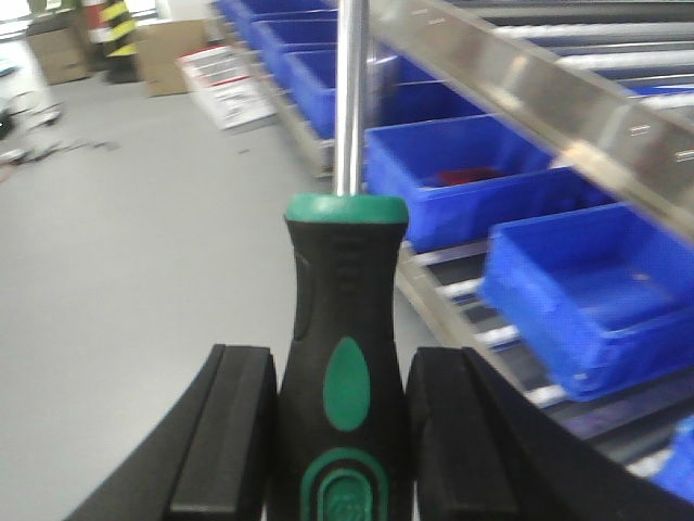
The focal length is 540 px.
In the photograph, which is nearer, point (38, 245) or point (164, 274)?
point (164, 274)

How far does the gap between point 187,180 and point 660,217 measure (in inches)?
78.20

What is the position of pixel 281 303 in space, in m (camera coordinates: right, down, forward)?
(-0.195, 0.184, 1.626)

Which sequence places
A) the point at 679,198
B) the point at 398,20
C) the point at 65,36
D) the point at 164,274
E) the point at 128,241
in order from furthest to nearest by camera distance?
the point at 65,36 > the point at 128,241 > the point at 164,274 > the point at 398,20 > the point at 679,198

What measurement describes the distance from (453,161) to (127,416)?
3.582ft

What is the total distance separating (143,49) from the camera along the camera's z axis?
2.85 meters

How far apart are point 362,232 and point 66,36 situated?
3.55 meters

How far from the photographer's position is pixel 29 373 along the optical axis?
147.7 cm

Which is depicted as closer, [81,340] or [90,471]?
[90,471]

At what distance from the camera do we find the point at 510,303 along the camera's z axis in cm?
101.9

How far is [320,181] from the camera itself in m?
2.15

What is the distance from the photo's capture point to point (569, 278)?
1.19m

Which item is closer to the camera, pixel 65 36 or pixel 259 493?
pixel 259 493

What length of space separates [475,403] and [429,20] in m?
0.81

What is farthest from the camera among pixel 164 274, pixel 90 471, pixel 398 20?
pixel 164 274

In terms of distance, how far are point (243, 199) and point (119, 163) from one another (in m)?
0.69

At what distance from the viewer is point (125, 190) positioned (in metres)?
2.21

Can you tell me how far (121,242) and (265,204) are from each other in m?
0.53

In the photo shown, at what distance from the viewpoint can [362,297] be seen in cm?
11.4

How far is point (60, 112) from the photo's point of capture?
9.423ft

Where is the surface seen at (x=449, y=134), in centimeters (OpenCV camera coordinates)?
(28.3, -29.7, 146.7)

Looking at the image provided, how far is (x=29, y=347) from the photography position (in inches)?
61.12

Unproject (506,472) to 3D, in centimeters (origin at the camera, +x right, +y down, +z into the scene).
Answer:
(2.4, 3.4, 8.0)
